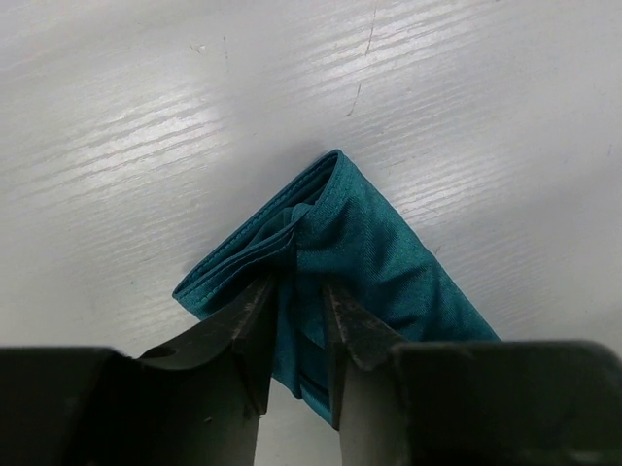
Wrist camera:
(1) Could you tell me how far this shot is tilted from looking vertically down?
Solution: about 19°
